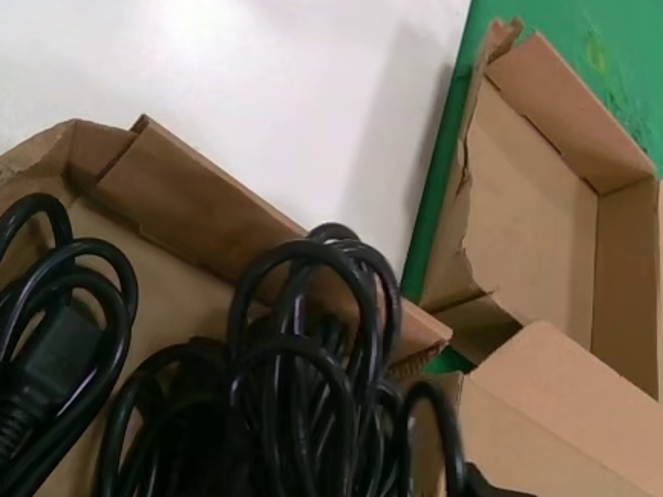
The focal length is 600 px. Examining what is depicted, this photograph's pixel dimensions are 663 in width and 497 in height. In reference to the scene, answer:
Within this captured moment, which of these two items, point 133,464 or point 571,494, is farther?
point 571,494

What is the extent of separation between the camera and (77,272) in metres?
0.221

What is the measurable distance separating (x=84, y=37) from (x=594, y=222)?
0.433 m

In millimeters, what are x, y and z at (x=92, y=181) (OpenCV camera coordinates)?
(-97, -27, 241)

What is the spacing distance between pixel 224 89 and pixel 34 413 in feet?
0.650

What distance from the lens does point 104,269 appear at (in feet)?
0.797

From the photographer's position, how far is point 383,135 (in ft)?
1.304

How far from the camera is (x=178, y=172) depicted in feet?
0.766

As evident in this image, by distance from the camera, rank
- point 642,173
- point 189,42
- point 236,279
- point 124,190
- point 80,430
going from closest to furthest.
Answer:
point 80,430, point 124,190, point 236,279, point 189,42, point 642,173

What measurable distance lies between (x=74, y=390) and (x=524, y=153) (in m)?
0.397

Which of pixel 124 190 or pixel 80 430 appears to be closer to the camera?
pixel 80 430

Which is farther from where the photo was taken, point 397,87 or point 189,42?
point 397,87

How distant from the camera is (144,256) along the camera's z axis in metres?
0.263

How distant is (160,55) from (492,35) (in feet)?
0.848

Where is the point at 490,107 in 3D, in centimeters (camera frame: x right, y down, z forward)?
(12.5, -11.1, 47.8)

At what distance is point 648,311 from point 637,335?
21 mm

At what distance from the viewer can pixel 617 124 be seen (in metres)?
0.490

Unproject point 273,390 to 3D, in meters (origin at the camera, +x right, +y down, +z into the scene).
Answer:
(-0.017, 0.043, 0.178)

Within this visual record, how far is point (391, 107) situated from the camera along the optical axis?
41.3cm

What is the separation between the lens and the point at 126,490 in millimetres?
218

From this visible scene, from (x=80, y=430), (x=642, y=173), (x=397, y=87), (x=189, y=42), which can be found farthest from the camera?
(x=642, y=173)

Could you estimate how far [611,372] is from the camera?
33.1 centimetres

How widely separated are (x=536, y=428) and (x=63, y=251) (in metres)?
0.239
